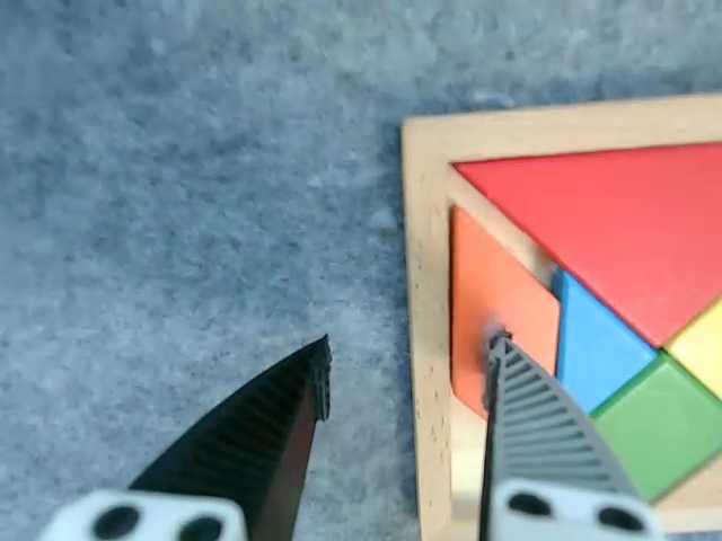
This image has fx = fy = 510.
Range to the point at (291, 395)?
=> 11 cm
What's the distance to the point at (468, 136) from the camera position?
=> 10 cm
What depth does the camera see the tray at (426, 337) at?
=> 12 cm
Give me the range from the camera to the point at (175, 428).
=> 14 cm
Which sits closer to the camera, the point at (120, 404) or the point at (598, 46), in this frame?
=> the point at (598, 46)
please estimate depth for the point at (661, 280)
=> 12 cm
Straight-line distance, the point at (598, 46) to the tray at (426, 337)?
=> 7 cm
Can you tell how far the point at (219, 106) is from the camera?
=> 11 cm
